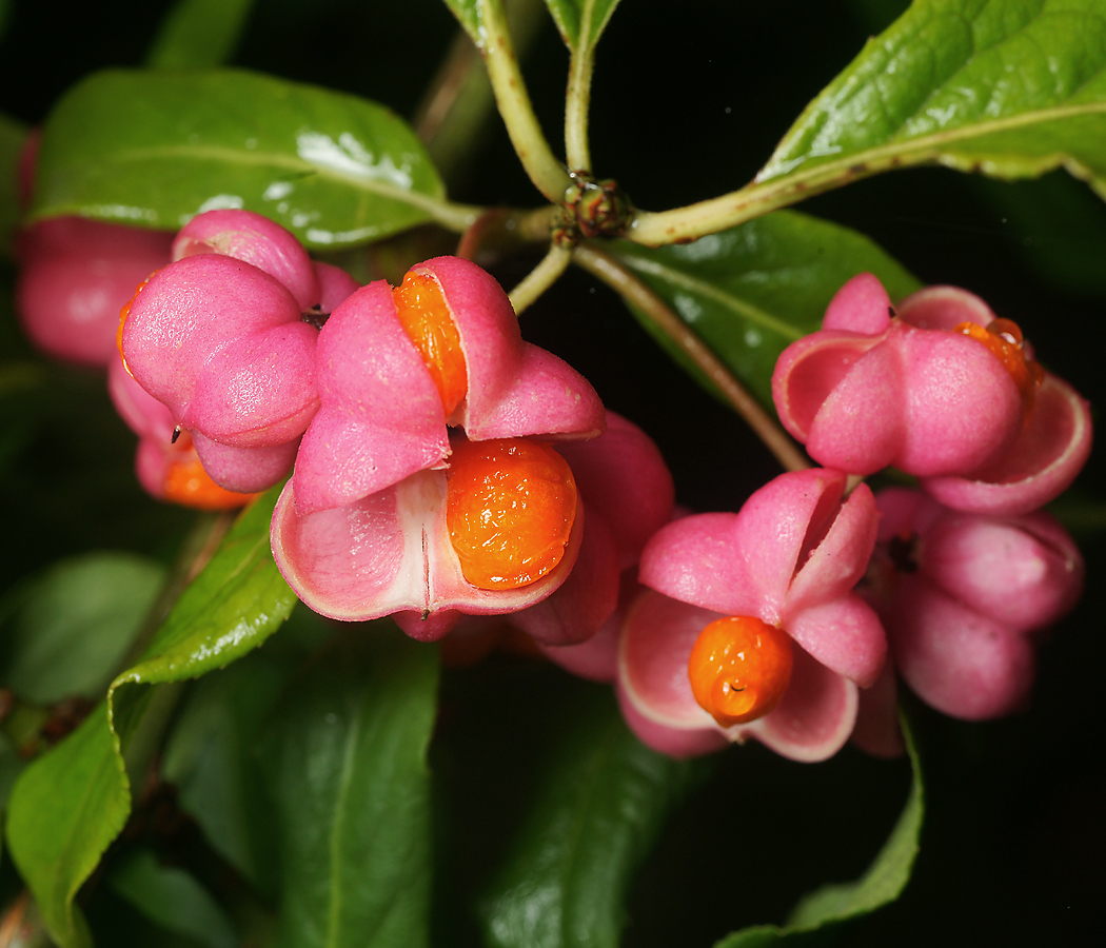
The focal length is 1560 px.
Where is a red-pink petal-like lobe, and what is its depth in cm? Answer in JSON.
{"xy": [392, 557], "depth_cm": 6.4}
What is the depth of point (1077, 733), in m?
0.094
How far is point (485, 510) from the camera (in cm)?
6.3
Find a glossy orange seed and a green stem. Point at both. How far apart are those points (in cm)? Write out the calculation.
Glossy orange seed: pixel (509, 510), depth ≈ 6.2 cm
Green stem: pixel (692, 352), depth ≈ 7.6 cm
Difference across the image ≈ 1.1 cm
Depth difference = 7.6 − 6.2 = 1.4 cm
Straight-line distance = √(difference across the image² + depth difference²) = √(1.1² + 1.4²) = 1.8 cm
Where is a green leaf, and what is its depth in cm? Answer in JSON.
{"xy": [235, 156], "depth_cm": 8.7}
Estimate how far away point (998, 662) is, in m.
0.074
